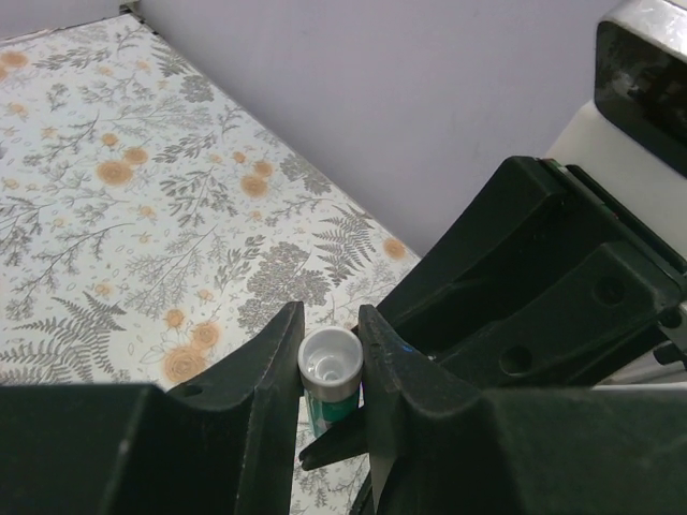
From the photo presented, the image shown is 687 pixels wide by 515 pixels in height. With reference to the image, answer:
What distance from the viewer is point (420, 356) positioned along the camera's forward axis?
0.095 meters

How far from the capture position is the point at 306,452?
0.487ft

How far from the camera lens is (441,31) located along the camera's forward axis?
51.0cm

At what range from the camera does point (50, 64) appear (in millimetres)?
568

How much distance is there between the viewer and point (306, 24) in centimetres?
58.8

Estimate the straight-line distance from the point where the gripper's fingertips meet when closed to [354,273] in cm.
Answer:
46.7

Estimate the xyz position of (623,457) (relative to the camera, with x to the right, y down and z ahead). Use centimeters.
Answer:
(2.1, 1.4, 3.0)

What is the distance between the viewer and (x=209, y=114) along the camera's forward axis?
650mm

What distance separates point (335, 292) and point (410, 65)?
31.8cm

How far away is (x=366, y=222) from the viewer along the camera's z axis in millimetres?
679

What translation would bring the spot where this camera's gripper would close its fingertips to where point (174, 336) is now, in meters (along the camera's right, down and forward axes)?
(-0.175, 0.064, 0.310)

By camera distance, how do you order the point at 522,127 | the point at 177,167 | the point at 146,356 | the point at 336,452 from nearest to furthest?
the point at 336,452 < the point at 146,356 < the point at 522,127 < the point at 177,167

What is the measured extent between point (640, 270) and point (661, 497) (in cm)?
10.3

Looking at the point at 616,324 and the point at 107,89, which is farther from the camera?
the point at 107,89

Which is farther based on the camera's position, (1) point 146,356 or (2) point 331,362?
(1) point 146,356

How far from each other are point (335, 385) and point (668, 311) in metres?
0.094

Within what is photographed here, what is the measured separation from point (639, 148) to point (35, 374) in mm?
475

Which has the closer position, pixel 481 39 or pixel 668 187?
pixel 668 187

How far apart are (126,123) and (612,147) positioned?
59.8 centimetres

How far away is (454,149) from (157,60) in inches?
18.95

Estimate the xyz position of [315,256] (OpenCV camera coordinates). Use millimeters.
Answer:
(-28, -6, 599)

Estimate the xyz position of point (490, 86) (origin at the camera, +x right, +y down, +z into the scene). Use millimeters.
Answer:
(192, -217, 519)

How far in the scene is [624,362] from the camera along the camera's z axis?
13.8 centimetres

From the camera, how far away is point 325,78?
2.043ft

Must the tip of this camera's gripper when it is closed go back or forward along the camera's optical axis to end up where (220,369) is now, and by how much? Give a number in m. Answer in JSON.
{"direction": "back", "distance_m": 0.064}

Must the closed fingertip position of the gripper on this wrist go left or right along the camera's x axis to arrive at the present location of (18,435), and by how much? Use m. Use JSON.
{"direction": "left", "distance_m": 0.022}

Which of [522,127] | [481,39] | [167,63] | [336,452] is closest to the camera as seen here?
[336,452]
